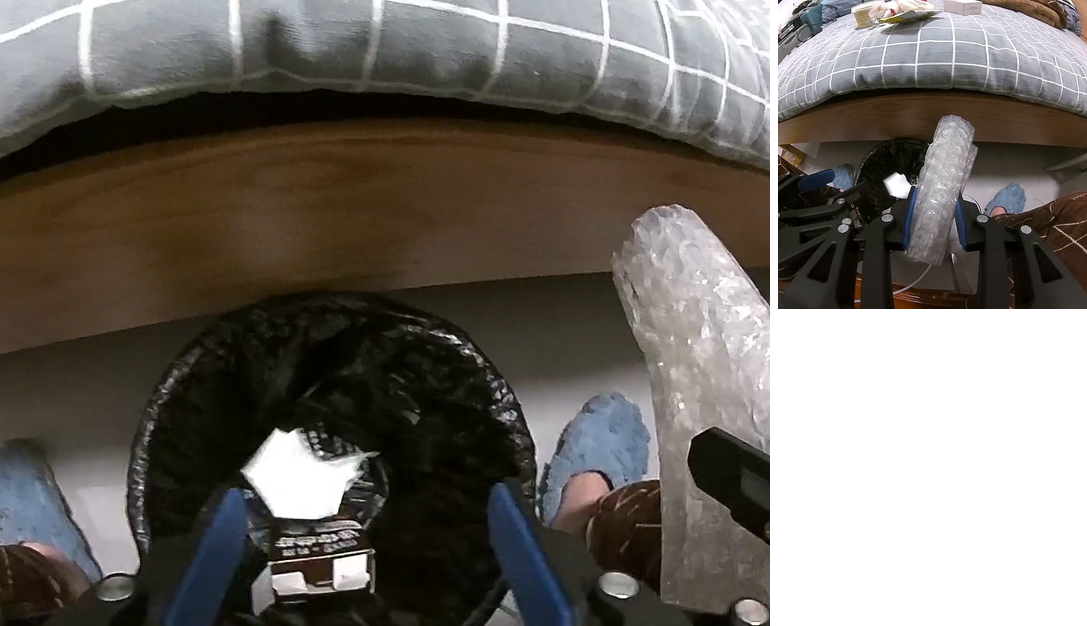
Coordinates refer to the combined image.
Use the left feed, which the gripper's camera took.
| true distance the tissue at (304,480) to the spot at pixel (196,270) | 10 in |
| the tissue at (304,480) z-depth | 18 in |
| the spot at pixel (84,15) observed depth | 4 in |
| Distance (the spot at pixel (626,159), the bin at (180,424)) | 14 in |
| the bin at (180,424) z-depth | 13 in |
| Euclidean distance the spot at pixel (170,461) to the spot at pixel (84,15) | 11 in |
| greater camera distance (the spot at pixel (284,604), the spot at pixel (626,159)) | the spot at pixel (284,604) |
